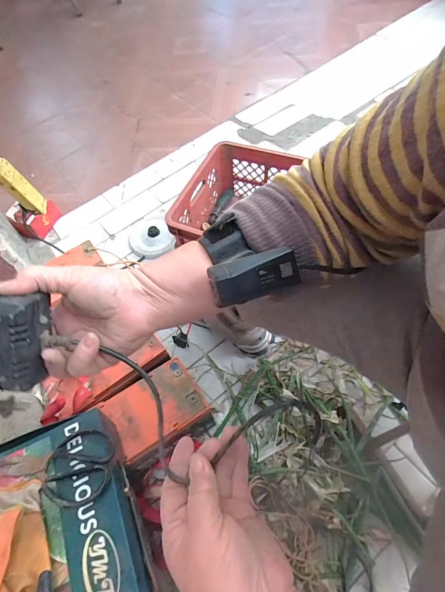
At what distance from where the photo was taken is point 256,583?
19.1 centimetres

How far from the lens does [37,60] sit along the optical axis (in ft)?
4.74

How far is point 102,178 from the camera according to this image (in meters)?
1.13

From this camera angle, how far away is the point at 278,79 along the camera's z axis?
1.33m

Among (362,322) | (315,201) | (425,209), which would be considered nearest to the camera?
(425,209)

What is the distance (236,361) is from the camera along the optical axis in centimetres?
76.1

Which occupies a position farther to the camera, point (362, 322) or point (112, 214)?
point (112, 214)

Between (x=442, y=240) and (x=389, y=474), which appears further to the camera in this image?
(x=389, y=474)

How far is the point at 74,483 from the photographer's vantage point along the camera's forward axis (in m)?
0.42

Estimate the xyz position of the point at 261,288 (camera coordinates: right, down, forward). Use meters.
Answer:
(0.029, -0.005, 0.245)

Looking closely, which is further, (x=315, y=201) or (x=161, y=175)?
(x=161, y=175)

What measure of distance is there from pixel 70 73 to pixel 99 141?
0.47 m

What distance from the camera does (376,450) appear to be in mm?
614

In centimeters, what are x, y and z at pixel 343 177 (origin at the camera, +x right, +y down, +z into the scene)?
(9.2, -9.0, 25.0)

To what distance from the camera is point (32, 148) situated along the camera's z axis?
120.6 centimetres

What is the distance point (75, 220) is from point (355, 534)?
3.517 ft

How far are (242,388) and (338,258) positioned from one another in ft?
1.69

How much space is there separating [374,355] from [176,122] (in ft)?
3.75

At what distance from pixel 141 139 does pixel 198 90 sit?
0.30 m

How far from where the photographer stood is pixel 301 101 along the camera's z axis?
47.23 inches

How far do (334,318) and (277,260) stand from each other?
147 mm

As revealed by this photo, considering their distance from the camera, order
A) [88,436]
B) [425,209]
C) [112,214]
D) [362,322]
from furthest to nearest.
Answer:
[112,214], [88,436], [362,322], [425,209]

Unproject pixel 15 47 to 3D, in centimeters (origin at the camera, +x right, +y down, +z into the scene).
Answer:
(-101.3, -121.6, 156.9)
